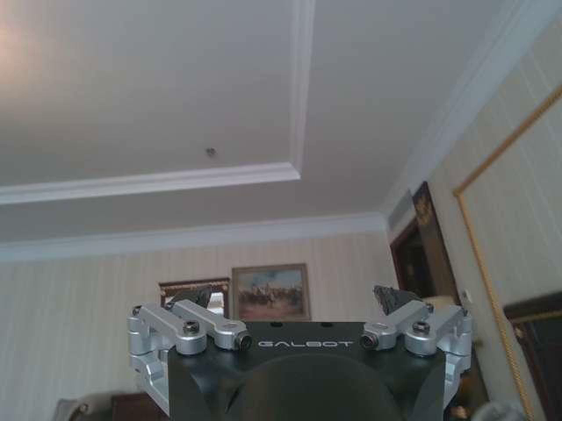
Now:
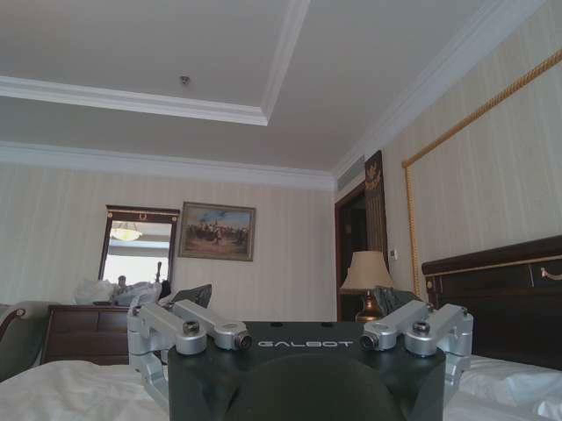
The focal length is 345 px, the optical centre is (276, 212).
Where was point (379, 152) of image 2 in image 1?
[425, 183]
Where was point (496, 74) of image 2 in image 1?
[539, 75]
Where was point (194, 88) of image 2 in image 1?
[221, 157]
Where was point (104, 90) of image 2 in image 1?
[141, 177]
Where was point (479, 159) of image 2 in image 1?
[544, 173]
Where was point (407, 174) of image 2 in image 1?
[460, 202]
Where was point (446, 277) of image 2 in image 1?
[538, 322]
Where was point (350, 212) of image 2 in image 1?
[409, 251]
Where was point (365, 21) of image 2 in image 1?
[374, 56]
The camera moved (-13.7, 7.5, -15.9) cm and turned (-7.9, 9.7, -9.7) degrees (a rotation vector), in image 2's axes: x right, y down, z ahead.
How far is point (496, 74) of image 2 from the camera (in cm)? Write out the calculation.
In image 1: (539, 75)
Lens distortion: small
Corrected for the turn = (539, 75) rotated by (7.9, -9.7, 9.7) degrees = (489, 76)
Disparity in x = 489 - 496 = -7 px, too small to triangulate
Estimated depth ≈ 184.2 cm
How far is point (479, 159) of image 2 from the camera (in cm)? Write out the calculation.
In image 1: (544, 173)
Lens distortion: small
Corrected for the turn = (544, 173) rotated by (7.9, -9.7, 9.7) degrees = (470, 168)
Disparity in x = 470 - 479 = -9 px, too small to triangulate
Estimated depth ≈ 191.6 cm
